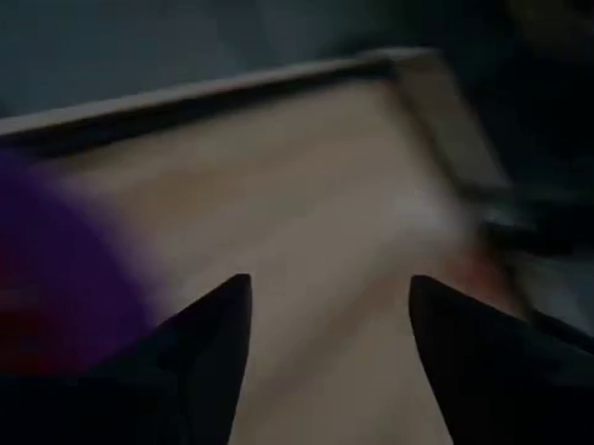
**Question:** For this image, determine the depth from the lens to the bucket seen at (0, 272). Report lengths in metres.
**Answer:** Around 0.215 metres.

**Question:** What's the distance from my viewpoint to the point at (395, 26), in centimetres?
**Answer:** Roughly 254.1 centimetres.

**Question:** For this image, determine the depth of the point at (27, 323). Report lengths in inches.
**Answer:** It's about 8.7 inches away.

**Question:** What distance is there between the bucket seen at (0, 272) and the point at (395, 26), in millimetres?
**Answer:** I'd say 2766 millimetres.

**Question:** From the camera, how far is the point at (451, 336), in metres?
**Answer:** About 0.083 metres from the camera.

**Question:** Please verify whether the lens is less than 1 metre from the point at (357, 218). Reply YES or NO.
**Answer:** YES

